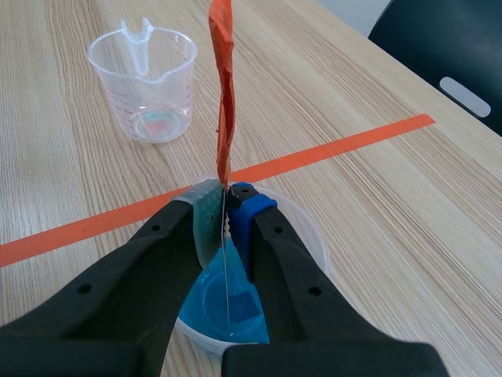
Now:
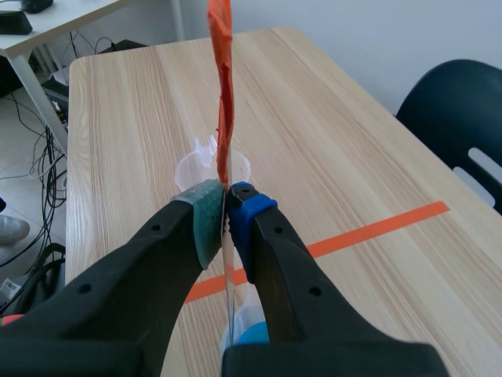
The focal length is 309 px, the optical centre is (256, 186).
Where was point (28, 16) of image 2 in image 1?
out of view
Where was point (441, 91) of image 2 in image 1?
[413, 15]
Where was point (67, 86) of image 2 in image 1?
out of view
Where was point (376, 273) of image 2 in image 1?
[361, 186]
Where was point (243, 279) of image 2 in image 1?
hidden
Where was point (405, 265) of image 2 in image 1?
[394, 177]
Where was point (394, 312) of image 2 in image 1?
[387, 227]
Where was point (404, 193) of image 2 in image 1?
[384, 106]
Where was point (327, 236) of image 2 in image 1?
[299, 149]
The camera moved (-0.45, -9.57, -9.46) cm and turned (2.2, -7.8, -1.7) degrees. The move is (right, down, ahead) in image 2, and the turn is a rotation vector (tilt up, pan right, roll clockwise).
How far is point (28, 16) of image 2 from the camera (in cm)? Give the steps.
Same point in image 1: out of view, so can't triangulate
Depth by eye: about 84.0 cm
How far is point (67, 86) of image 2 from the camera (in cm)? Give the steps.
Same point in image 1: out of view, so can't triangulate
Depth by eye: about 101.4 cm
